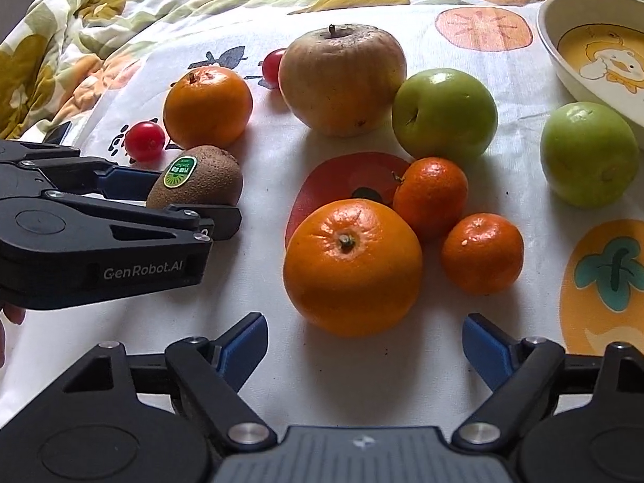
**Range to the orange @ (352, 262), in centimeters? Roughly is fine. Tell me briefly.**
From the lens, the orange @ (352, 262) is about 14 centimeters away.

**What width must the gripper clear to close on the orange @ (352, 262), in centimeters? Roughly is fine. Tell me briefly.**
For the orange @ (352, 262), the width is 5 centimeters.

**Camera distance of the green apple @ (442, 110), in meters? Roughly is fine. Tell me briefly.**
Looking through the camera, the green apple @ (442, 110) is about 0.18 meters away.

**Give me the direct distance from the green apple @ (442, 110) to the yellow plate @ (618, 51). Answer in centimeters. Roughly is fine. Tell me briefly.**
The straight-line distance between the green apple @ (442, 110) and the yellow plate @ (618, 51) is 20 centimeters.

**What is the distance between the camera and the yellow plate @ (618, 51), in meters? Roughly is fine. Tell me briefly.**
In camera coordinates, the yellow plate @ (618, 51) has a depth of 0.24 meters.

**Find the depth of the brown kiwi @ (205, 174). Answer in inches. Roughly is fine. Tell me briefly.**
The brown kiwi @ (205, 174) lies at roughly 7 inches from the camera.

